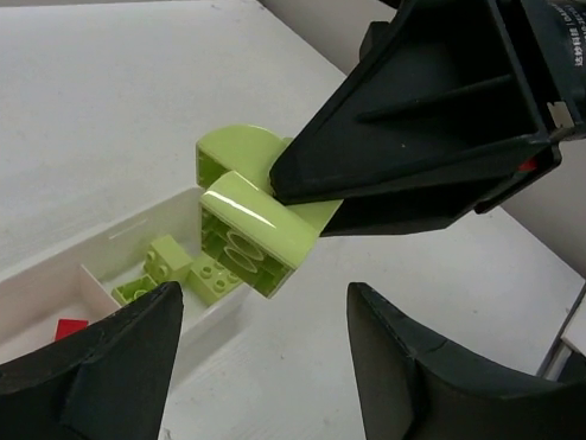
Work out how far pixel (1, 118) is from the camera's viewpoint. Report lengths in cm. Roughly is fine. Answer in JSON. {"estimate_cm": 43}
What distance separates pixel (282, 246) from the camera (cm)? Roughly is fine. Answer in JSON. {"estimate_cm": 13}
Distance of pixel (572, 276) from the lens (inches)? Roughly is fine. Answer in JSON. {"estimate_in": 24}
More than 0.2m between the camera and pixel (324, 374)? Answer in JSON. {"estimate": true}
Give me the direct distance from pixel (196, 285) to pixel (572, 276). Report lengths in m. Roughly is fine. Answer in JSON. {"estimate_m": 0.52}
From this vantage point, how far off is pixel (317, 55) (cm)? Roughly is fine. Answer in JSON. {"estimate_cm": 77}
